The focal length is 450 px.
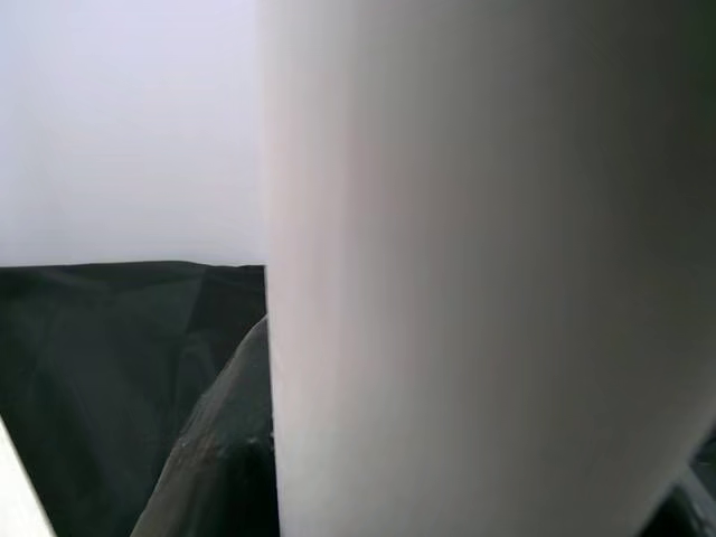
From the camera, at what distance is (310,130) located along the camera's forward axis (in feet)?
0.405

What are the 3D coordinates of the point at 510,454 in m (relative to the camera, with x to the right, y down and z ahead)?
(0.021, 0.026, 0.061)

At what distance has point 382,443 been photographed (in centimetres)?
6.3

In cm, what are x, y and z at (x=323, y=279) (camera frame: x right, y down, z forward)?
(-0.5, 0.2, 6.2)

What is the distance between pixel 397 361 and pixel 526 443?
0.067ft

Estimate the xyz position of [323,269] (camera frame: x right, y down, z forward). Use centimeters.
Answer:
(-0.5, 0.1, 6.2)

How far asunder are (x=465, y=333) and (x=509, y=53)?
0.034m

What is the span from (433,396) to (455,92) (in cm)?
3.8

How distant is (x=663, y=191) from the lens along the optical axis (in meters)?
0.051

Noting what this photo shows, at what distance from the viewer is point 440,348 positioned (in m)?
0.059

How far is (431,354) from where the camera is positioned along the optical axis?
60mm

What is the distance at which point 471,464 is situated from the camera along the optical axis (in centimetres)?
6.2

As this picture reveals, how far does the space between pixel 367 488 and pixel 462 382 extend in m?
0.022

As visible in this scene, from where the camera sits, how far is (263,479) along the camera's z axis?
6.5cm

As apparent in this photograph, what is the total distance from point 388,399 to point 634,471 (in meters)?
0.036

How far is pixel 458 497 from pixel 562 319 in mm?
29

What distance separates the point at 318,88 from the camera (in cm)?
11.5

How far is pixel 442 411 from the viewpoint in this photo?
60mm
